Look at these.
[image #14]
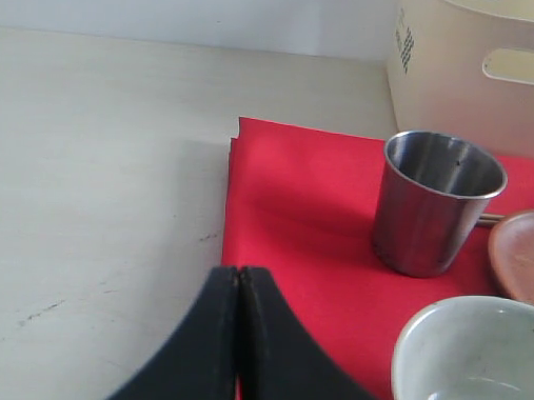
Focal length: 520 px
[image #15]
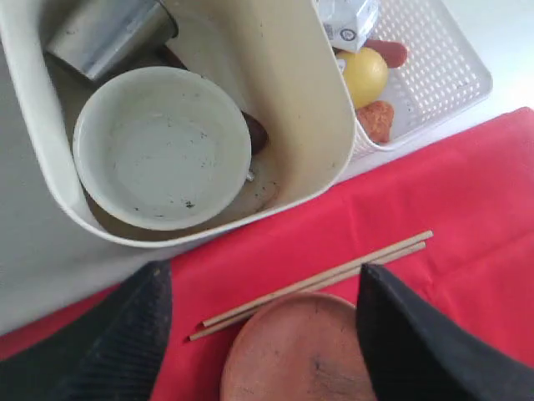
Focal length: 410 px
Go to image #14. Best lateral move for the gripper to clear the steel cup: left.
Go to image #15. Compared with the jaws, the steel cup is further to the left in the image.
